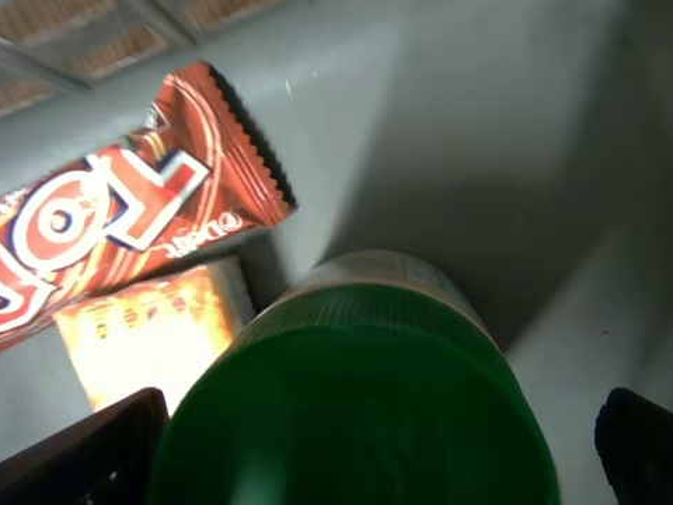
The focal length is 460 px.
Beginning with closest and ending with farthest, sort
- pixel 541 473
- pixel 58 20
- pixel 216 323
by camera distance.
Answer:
pixel 541 473, pixel 58 20, pixel 216 323

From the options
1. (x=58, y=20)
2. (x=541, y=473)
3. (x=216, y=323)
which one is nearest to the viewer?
(x=541, y=473)

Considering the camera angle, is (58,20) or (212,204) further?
(212,204)

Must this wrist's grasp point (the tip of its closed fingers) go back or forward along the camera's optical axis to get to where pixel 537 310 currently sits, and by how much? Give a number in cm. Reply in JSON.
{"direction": "forward", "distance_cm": 4.8}

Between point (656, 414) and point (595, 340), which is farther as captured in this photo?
point (595, 340)

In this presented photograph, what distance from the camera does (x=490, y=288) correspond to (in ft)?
0.471

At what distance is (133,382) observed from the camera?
0.135m

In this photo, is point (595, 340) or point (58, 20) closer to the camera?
point (58, 20)

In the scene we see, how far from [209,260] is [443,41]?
0.101m

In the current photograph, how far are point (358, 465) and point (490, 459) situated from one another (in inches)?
0.80

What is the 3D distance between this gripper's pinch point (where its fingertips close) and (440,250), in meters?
0.065

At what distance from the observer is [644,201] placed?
0.440 ft

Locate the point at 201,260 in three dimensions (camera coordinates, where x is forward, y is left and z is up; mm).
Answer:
(151, 43, -2)

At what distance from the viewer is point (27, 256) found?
0.457 feet

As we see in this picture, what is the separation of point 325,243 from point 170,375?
59 mm

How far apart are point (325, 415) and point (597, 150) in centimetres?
11.9

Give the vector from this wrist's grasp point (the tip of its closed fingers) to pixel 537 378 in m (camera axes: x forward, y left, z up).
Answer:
(0.050, -0.059, -0.008)

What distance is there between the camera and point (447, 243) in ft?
0.470

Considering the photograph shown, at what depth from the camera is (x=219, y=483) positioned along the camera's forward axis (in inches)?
2.87

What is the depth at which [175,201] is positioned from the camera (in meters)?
0.134

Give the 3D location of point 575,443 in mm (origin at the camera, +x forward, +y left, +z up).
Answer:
(146, -81, -65)

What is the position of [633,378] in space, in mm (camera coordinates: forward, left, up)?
(141, -98, -42)

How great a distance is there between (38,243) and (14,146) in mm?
41

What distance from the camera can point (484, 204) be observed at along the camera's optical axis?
14.0cm

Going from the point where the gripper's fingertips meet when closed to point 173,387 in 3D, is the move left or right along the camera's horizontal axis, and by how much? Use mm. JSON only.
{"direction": "left", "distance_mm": 54}

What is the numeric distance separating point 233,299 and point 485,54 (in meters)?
0.106

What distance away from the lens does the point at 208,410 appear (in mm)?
71
